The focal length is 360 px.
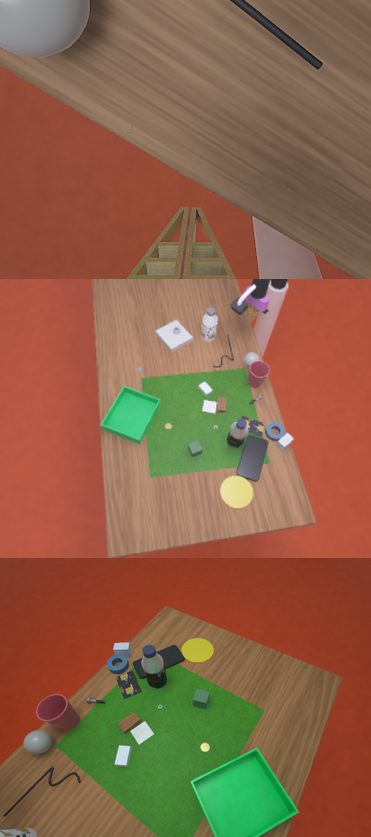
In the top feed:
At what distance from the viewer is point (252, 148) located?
0.234 meters

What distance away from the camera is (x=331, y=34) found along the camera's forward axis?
201 mm

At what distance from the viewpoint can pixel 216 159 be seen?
24.0 centimetres

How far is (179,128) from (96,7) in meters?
0.088

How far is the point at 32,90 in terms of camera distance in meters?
1.072

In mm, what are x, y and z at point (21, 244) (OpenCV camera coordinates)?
(-579, 368, 1305)

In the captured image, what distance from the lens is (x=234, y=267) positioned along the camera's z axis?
125.1cm

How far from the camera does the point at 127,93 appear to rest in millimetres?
229

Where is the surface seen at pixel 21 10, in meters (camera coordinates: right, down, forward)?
(-0.072, -0.057, 0.160)

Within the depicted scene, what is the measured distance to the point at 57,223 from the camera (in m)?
1.252

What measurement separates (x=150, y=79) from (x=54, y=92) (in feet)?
0.208

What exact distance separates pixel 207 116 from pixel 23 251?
4.278 ft

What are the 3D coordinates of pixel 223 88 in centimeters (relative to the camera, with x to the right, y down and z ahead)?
(2.4, -3.2, 22.1)

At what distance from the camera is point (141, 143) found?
24.1cm

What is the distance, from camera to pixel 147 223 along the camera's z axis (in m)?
1.216
